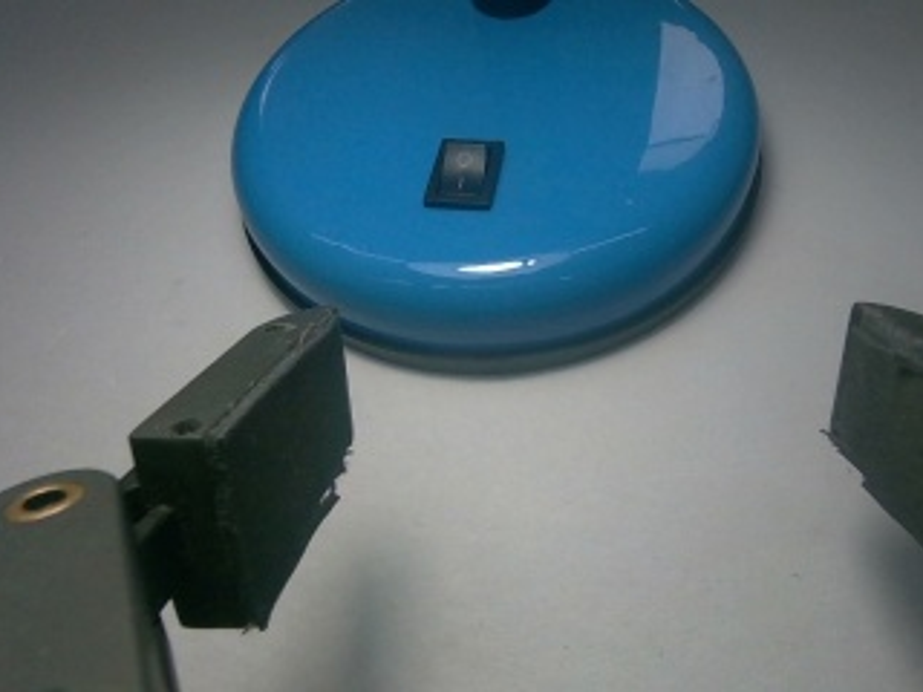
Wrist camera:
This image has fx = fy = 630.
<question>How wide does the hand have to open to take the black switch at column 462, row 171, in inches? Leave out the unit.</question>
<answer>0.6</answer>
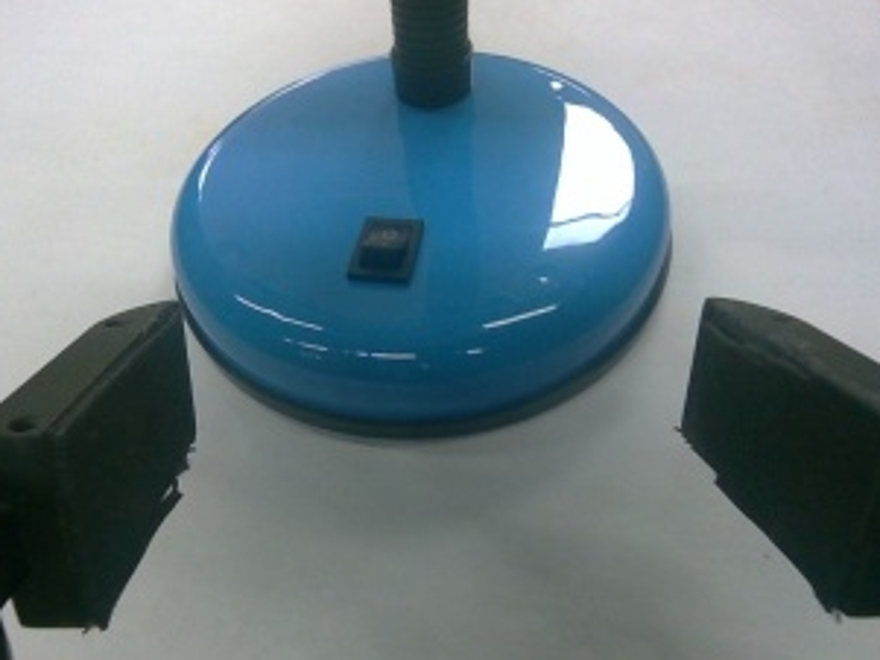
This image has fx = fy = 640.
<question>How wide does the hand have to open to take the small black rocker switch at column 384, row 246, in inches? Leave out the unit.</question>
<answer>0.6</answer>
